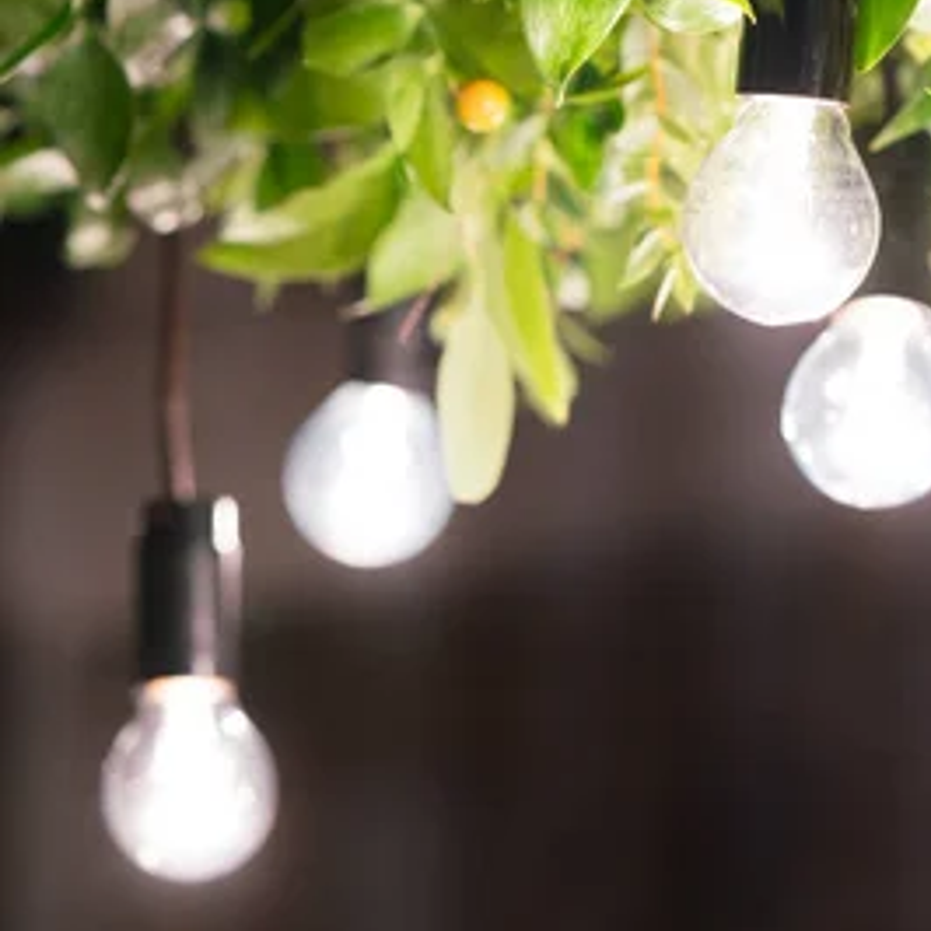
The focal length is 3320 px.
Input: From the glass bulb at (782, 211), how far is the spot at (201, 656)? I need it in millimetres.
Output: I get 344 millimetres.
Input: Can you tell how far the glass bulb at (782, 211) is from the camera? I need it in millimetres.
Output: Roughly 816 millimetres from the viewpoint.
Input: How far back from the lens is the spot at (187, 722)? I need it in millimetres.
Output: Approximately 1062 millimetres.
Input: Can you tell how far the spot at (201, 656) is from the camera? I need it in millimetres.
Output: Approximately 1071 millimetres.
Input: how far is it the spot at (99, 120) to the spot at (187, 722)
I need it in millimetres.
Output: Straight line: 211 millimetres.
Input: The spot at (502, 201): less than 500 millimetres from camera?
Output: no
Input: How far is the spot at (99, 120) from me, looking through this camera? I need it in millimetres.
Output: It's roughly 972 millimetres from the lens.
